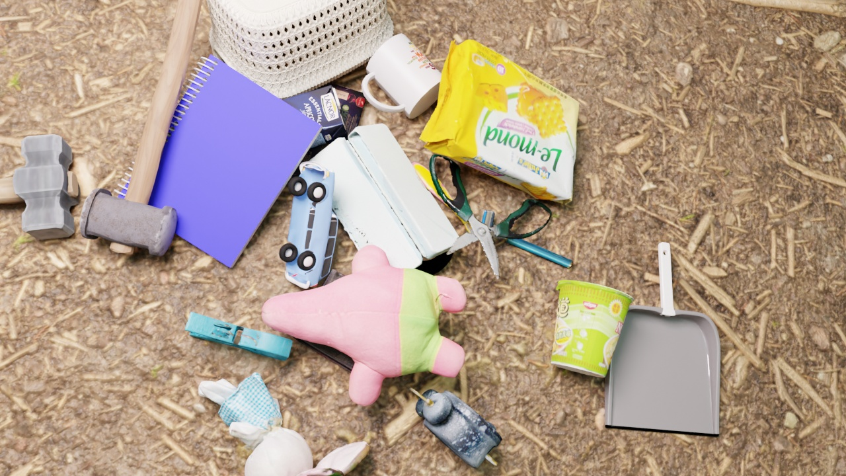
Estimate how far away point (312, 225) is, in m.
0.719
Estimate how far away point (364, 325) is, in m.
0.659
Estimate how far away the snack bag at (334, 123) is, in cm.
82.9
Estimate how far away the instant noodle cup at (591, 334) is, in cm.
78.7
